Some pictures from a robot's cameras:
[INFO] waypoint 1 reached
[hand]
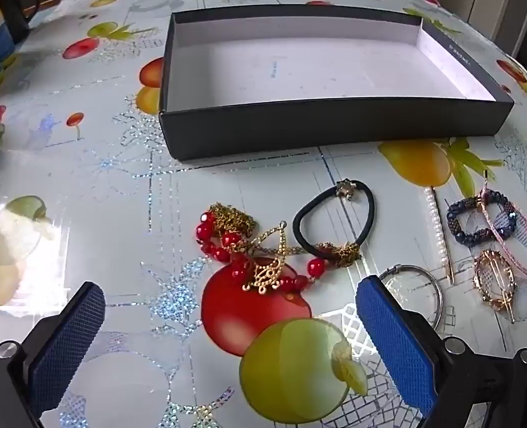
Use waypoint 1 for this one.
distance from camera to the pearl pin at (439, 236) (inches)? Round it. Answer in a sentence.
The camera sees the pearl pin at (439, 236) at a depth of 7 inches.

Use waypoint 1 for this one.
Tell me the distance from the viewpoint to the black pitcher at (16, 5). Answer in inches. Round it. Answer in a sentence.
The black pitcher at (16, 5) has a depth from the camera of 11 inches.

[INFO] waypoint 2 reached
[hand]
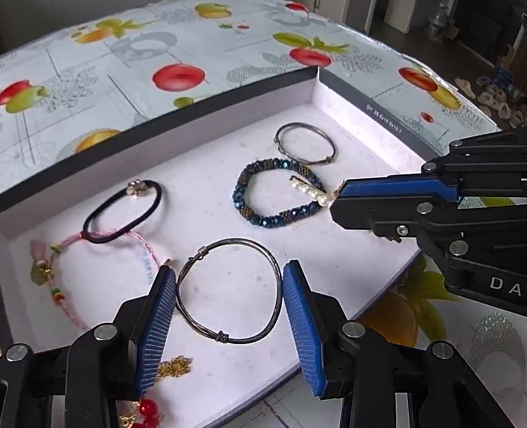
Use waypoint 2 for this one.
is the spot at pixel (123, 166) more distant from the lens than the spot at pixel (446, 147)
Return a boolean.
false

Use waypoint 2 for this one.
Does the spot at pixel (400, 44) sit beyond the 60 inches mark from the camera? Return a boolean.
true

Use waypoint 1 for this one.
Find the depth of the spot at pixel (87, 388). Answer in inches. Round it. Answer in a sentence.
Along the camera's viewing axis, the spot at pixel (87, 388) is 5 inches out.

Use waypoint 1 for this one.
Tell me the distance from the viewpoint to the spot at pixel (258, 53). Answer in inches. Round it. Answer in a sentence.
The distance between the lens and the spot at pixel (258, 53) is 11 inches.

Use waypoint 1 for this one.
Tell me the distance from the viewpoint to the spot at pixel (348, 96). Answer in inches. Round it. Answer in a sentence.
From the look of it, the spot at pixel (348, 96) is 9 inches from the camera.

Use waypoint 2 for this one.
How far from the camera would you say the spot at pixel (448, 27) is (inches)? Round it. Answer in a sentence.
The camera is separated from the spot at pixel (448, 27) by 104 inches.

